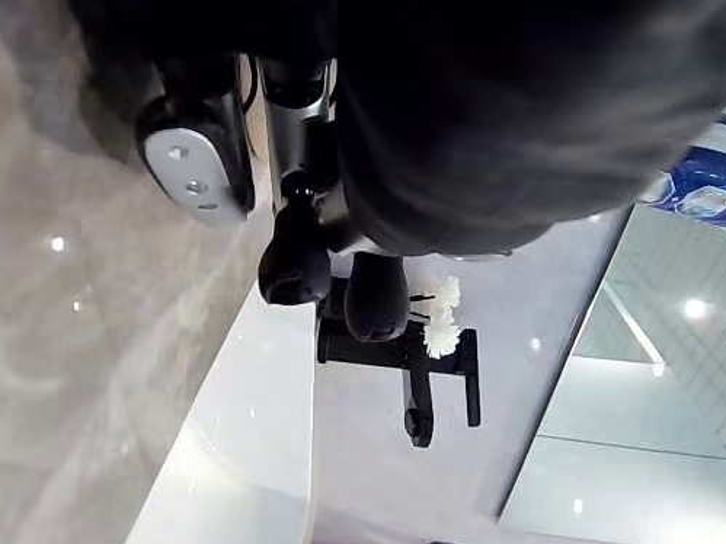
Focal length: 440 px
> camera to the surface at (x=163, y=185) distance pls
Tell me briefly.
Looks like 10 centimetres.
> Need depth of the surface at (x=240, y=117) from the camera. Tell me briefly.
Roughly 9 centimetres.
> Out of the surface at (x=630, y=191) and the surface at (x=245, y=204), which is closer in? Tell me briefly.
The surface at (x=630, y=191), I think.
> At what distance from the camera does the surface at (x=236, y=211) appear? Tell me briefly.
It's about 11 centimetres away.
